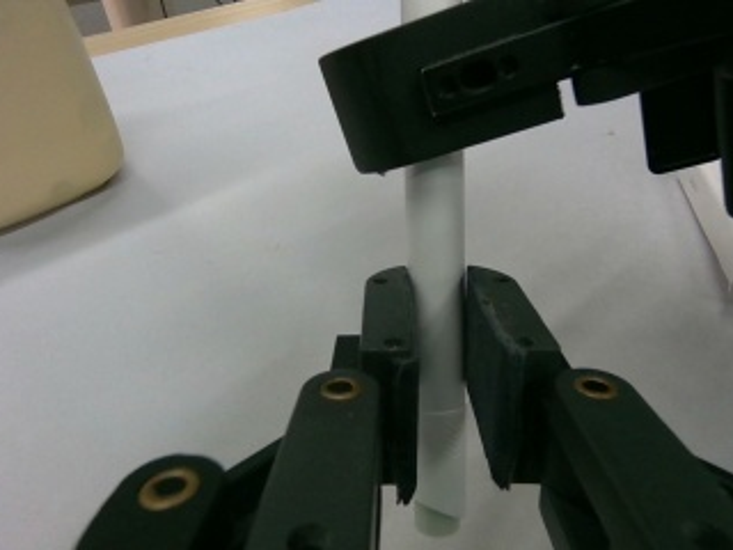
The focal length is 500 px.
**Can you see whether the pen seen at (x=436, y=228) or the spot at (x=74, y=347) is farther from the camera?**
The spot at (x=74, y=347)

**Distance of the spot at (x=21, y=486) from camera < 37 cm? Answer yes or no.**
Yes

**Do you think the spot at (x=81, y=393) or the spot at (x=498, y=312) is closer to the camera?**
The spot at (x=498, y=312)

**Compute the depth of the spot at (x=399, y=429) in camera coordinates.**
Approximately 7.3 cm

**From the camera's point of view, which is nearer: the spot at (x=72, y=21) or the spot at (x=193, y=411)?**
The spot at (x=193, y=411)

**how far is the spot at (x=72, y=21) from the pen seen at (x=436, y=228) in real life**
Approximately 19.4 cm

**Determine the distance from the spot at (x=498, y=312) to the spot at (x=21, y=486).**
Approximately 15.3 cm

